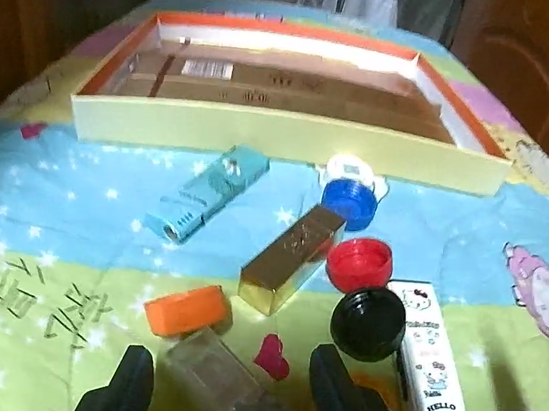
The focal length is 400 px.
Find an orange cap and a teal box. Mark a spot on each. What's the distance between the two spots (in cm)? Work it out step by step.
Orange cap: at (185, 311), depth ≈ 13.9 cm
Teal box: at (207, 195), depth ≈ 19.9 cm
Difference across the image ≈ 5.0 cm
Depth difference = 19.9 - 13.9 = 6.0 cm
Distance = √(difference across the image² + depth difference²) = √(5.0² + 6.0²) = 7.8 cm
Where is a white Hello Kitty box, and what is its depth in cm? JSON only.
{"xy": [432, 369], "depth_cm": 13.7}
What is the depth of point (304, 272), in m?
0.172
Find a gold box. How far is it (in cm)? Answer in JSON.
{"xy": [291, 260], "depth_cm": 16.5}
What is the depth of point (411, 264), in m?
0.191
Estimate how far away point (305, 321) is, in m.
0.164
